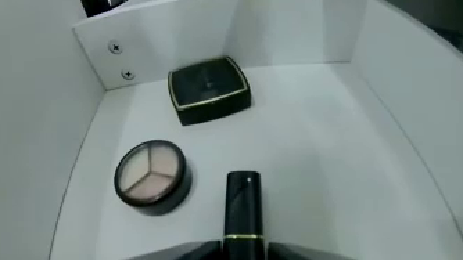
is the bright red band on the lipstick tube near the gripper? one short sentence The band on the tube is gold, not red, and it's near the gripper.
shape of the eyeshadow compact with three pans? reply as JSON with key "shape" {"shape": "round"}
Wider than 10 cm? I mean the black square compact at (207, 89). No.
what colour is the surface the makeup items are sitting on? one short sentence The surface is white.
